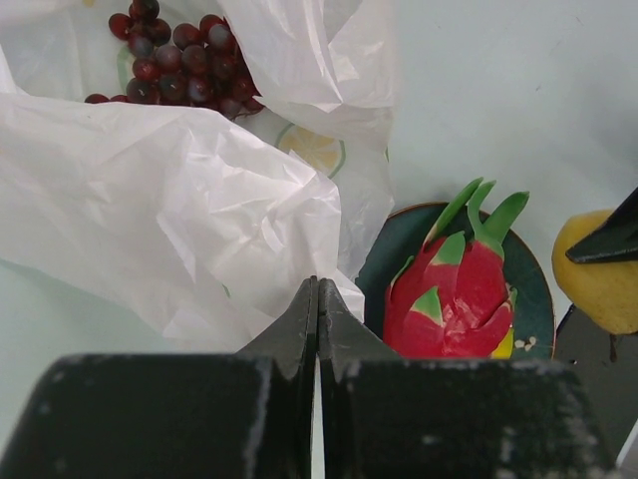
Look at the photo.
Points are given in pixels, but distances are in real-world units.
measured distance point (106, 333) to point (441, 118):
0.36 m
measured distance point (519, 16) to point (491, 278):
0.32 m
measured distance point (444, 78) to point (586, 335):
0.30 m
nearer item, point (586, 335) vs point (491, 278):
point (491, 278)
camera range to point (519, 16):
0.42 m
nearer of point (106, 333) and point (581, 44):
point (106, 333)
